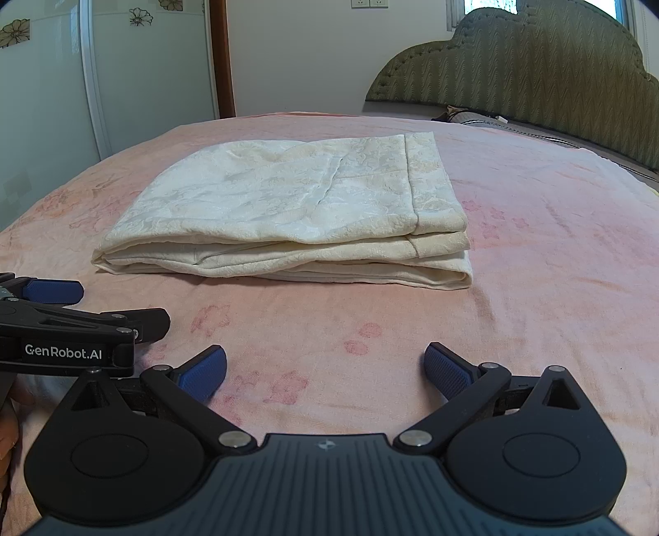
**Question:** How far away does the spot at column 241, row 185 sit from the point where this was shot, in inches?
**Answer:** 10 in

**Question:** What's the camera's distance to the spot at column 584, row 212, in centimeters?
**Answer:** 26 cm

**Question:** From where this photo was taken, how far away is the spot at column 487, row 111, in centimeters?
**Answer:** 111 cm

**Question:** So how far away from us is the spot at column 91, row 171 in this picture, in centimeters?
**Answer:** 43 cm

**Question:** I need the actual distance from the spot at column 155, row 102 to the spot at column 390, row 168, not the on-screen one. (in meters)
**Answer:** 1.19 m

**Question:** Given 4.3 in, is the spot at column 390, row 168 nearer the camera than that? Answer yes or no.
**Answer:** no

